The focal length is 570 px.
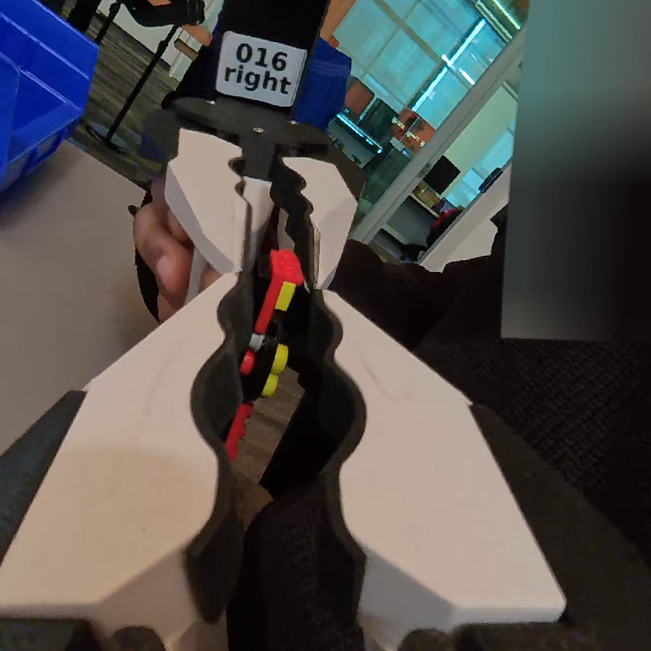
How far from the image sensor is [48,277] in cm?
34.3

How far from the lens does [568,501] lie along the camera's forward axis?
7.8 centimetres

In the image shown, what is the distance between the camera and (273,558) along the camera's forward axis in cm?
24.9

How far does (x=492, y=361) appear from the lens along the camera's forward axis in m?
0.276

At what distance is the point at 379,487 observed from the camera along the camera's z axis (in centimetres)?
7.8

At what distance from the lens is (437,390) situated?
9.8cm

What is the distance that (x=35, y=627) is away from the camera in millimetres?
59
